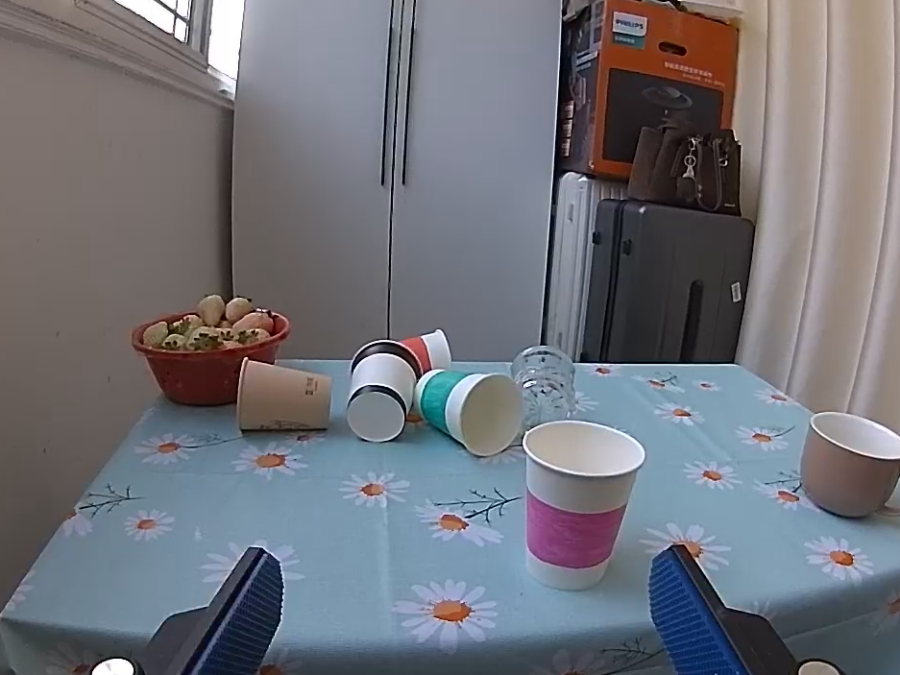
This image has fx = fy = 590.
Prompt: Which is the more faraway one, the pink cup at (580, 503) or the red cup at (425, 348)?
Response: The red cup, by depth.

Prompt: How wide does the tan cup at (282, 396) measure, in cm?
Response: I'd put it at 6.3 centimetres.

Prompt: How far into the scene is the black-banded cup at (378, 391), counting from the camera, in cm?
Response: About 53.3 centimetres.

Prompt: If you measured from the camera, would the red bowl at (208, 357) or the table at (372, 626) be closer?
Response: It's the table.

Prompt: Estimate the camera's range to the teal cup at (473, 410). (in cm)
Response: That's 51.8 centimetres.

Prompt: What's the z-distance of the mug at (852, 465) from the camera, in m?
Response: Maybe 0.419 metres.

